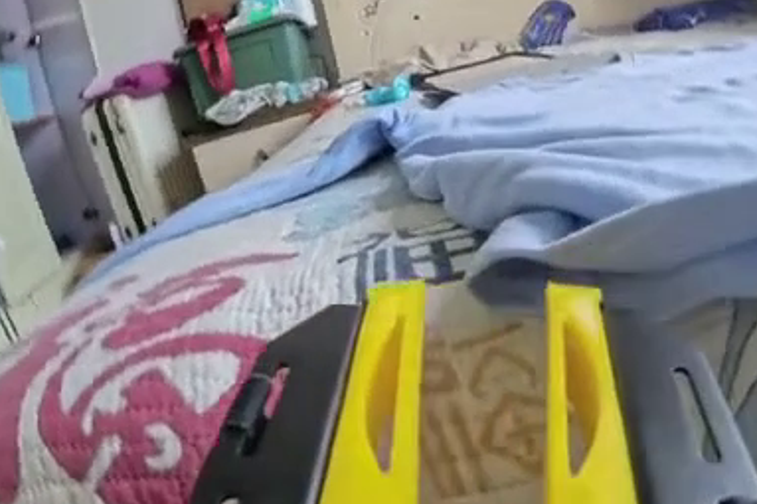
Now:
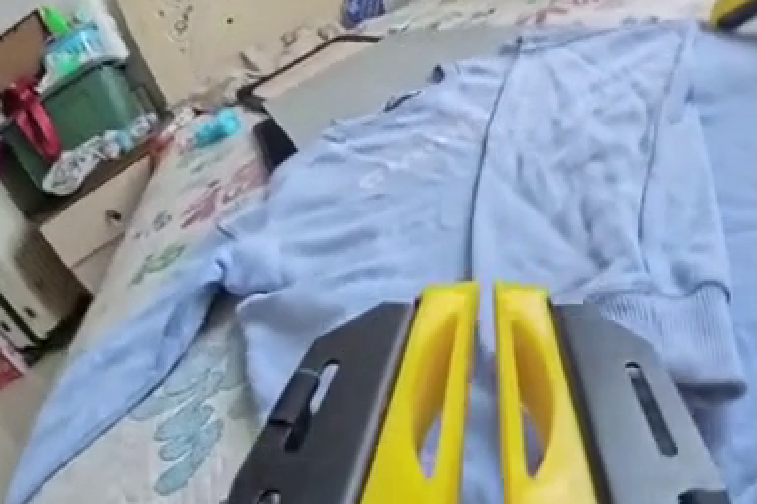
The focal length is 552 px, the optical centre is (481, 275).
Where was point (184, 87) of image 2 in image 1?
[360, 64]
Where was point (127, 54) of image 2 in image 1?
[314, 22]
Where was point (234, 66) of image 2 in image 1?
[411, 56]
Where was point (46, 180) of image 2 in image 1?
[210, 109]
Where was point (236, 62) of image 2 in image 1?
[414, 53]
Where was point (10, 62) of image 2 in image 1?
out of view
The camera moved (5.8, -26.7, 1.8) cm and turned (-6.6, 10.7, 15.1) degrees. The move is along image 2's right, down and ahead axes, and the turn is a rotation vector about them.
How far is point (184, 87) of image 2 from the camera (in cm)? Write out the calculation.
Same point in image 1: (360, 64)
Lens distortion: too large to triangulate
Depth ≈ 331.7 cm
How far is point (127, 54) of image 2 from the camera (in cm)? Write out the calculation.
Same point in image 1: (314, 22)
Lens distortion: too large to triangulate
Depth ≈ 306.5 cm
